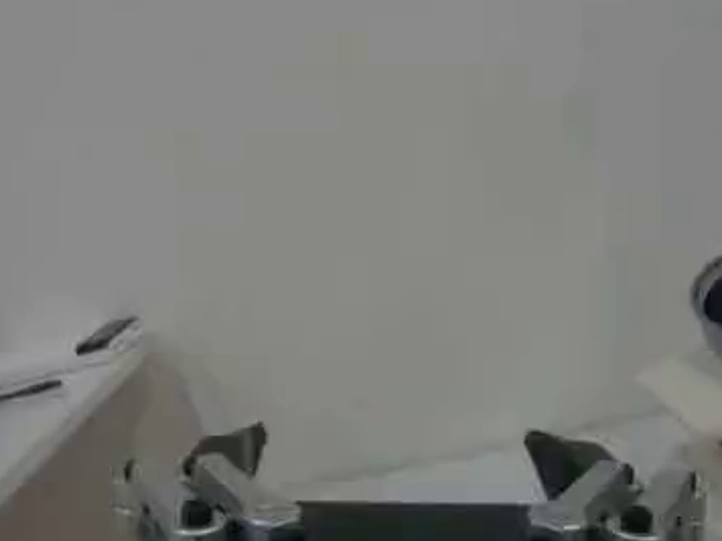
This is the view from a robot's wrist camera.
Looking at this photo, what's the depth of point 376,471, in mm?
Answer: Roughly 740 millimeters
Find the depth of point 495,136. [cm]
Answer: Roughly 64.8 centimeters
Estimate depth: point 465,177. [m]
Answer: Roughly 0.660 meters
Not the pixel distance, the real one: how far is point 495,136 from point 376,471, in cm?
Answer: Roughly 38.1 centimeters
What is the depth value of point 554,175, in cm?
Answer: Roughly 65.1 centimeters
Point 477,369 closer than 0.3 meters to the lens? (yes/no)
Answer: No
